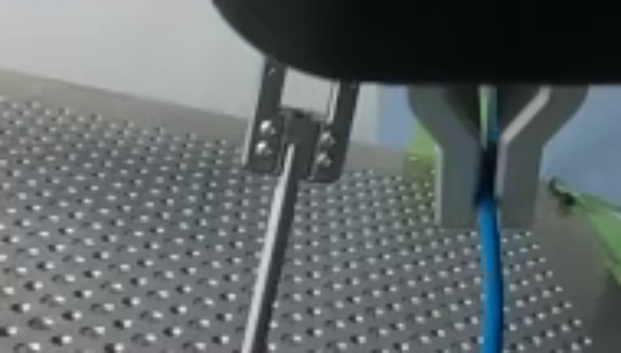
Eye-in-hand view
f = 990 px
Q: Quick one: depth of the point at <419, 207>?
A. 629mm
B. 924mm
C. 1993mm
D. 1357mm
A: A. 629mm
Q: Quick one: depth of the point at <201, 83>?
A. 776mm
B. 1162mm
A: B. 1162mm
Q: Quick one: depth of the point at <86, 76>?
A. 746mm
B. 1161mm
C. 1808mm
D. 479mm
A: B. 1161mm
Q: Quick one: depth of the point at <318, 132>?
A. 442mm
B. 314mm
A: B. 314mm
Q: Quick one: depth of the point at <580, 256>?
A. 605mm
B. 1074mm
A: A. 605mm
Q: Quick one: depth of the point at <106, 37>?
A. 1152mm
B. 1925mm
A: A. 1152mm
